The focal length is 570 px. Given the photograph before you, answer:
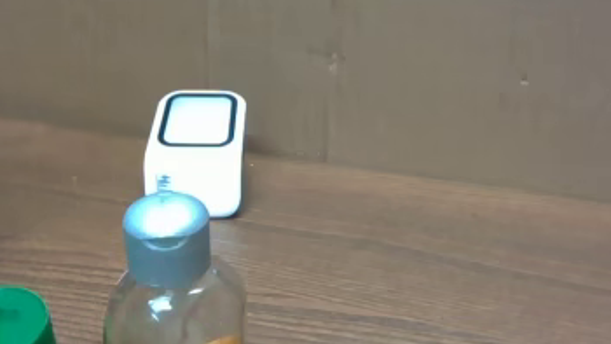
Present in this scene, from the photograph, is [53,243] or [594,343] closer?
[594,343]

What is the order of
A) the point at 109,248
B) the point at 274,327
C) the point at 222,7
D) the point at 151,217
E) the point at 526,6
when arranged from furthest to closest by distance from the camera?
the point at 222,7
the point at 526,6
the point at 109,248
the point at 274,327
the point at 151,217

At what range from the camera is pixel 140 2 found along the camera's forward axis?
65.6cm

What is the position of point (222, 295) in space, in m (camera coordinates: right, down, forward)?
(-0.034, 0.050, 0.224)

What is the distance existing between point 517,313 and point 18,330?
1.091 ft

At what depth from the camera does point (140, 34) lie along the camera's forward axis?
0.673 meters

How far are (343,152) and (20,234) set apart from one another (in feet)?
1.146

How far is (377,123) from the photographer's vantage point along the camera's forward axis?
0.629m

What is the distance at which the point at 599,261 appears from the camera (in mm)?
489

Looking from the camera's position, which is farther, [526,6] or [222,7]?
[222,7]

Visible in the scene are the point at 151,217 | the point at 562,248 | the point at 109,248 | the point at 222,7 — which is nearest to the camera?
the point at 151,217

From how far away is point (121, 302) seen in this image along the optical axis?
0.709 feet

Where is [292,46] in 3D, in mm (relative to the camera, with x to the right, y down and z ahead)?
(-16, -137, 623)

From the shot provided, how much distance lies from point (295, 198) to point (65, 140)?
330 mm

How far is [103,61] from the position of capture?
705 mm

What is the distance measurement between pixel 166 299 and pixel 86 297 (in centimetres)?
23.3

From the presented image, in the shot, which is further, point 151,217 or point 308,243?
point 308,243

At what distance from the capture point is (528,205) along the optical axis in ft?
1.907

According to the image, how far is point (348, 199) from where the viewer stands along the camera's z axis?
1.887 ft

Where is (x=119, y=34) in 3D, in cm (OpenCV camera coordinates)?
(-22.9, -16.9, 68.1)

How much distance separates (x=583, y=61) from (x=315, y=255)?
31.4cm

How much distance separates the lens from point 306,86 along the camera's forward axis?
0.636 meters

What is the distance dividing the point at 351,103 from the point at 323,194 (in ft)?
0.366
